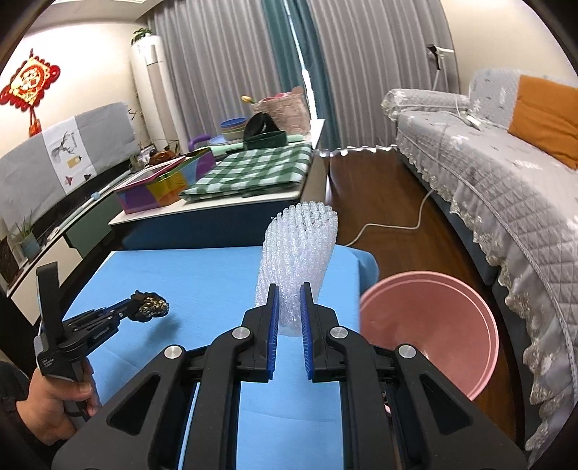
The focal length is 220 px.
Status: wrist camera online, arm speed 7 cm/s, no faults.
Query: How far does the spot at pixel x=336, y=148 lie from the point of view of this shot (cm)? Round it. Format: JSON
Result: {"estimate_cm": 199}
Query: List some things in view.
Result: bed, orange pillow, curtains, blue table, round pink object, grippers
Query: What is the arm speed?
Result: The arm speed is 7 cm/s.
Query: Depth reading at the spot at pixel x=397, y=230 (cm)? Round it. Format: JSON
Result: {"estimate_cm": 86}
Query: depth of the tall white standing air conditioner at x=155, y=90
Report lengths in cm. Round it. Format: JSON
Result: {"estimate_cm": 145}
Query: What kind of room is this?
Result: a bedroom
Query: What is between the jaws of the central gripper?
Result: a white, bumpy-textured object
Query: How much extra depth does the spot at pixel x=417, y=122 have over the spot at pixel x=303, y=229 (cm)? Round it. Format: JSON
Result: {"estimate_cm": 77}
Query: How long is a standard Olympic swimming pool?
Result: An Olympic swimming pool is 50 metres long.
